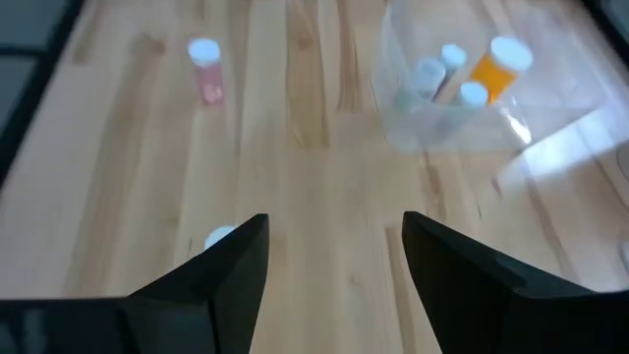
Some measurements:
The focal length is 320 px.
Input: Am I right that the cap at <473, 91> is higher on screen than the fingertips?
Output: yes
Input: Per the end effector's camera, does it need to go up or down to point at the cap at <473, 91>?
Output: up
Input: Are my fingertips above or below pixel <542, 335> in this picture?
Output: above
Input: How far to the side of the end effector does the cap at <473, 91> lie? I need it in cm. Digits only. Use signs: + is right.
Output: 13.3
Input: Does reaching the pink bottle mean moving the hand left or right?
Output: left
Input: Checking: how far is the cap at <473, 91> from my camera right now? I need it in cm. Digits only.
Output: 28.7
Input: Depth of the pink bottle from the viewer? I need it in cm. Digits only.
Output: 27.7
